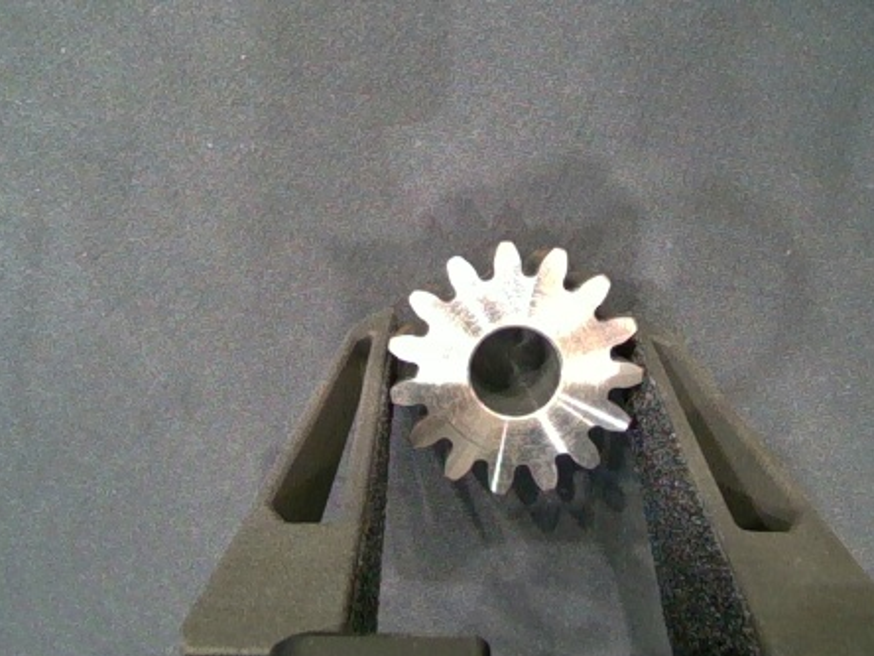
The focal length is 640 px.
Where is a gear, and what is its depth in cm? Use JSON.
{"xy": [520, 373], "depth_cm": 12.1}
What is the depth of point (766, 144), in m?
0.13
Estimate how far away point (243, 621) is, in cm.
6.6
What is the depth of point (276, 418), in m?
0.14
